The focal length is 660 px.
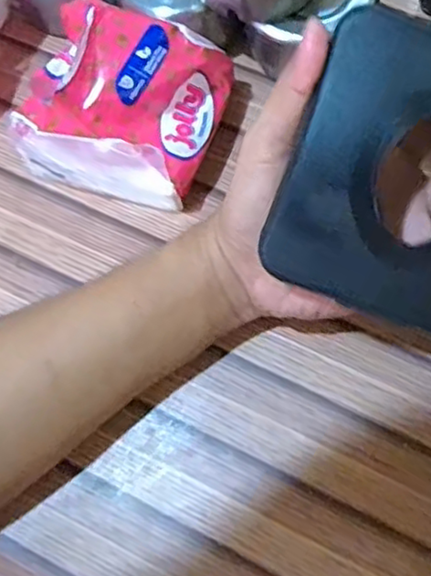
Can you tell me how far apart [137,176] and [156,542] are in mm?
190

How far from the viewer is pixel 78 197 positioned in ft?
1.333

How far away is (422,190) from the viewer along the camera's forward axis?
314mm

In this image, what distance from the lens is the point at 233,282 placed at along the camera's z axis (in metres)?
0.332

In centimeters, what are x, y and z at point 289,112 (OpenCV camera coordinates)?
(3.3, -7.8, 28.7)

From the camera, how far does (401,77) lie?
0.272 meters

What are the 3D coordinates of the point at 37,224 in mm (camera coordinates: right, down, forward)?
(-104, -39, 407)

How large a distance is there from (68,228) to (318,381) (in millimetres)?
172

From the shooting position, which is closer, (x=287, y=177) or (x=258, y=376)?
(x=287, y=177)

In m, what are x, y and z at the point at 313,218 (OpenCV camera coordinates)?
(0.044, -0.031, 0.291)

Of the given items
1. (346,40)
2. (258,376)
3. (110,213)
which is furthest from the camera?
(110,213)

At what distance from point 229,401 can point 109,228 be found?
126 mm

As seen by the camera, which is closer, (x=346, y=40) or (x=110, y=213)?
(x=346, y=40)

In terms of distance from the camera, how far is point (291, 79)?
0.921 ft

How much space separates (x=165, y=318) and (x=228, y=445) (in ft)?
0.252

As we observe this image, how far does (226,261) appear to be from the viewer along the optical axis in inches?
12.90

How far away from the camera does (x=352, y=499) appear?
1.110 ft

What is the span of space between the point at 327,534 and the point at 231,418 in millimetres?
74

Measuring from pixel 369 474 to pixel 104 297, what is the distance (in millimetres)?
158

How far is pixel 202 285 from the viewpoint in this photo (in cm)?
33.3

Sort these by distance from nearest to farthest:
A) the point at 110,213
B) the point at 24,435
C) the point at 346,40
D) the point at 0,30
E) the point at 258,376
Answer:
the point at 346,40, the point at 24,435, the point at 258,376, the point at 110,213, the point at 0,30

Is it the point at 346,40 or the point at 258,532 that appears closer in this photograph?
the point at 346,40

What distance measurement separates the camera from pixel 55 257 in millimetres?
402
